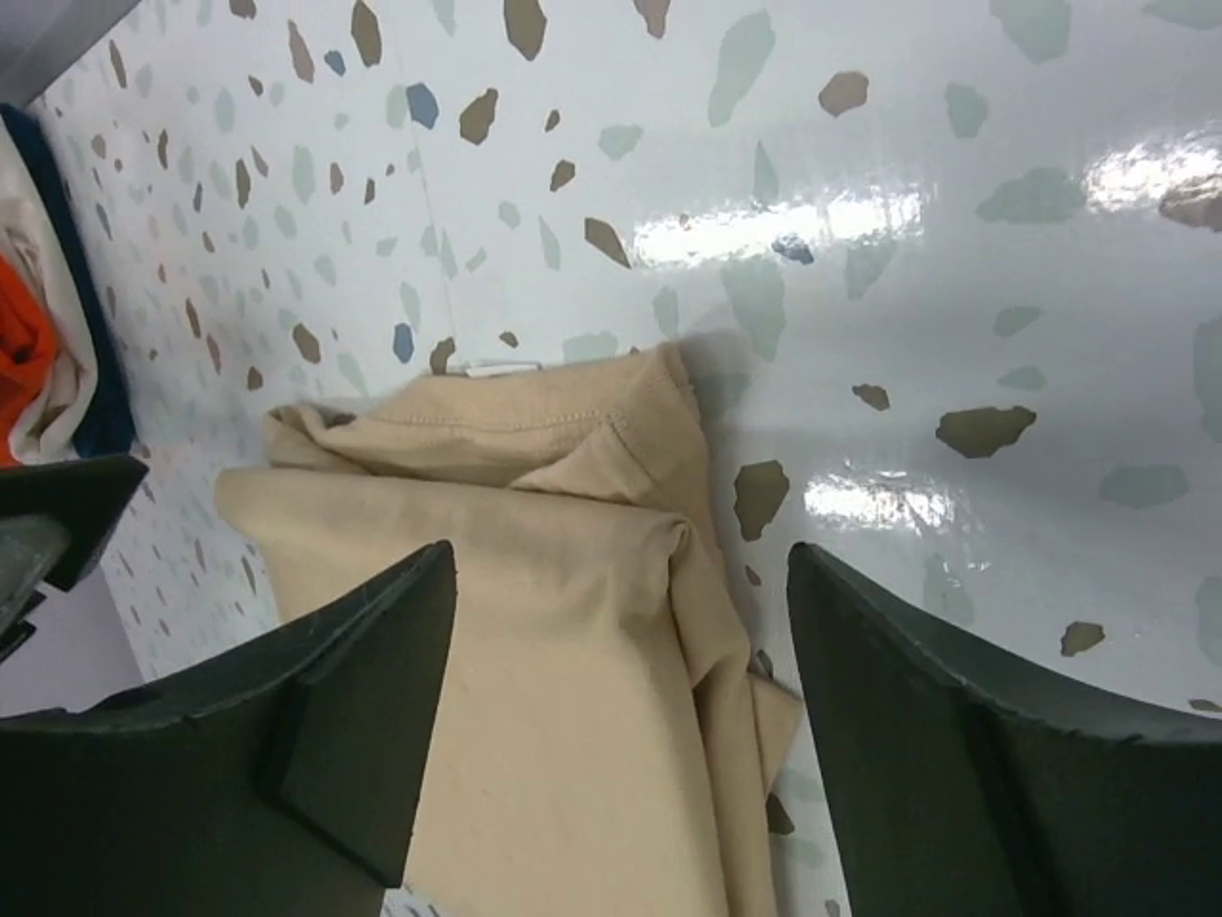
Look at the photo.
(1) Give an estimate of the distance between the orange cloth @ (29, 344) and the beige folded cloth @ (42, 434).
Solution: Looks like 5.6 cm.
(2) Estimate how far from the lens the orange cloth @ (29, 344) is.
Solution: It's 43.0 cm away.
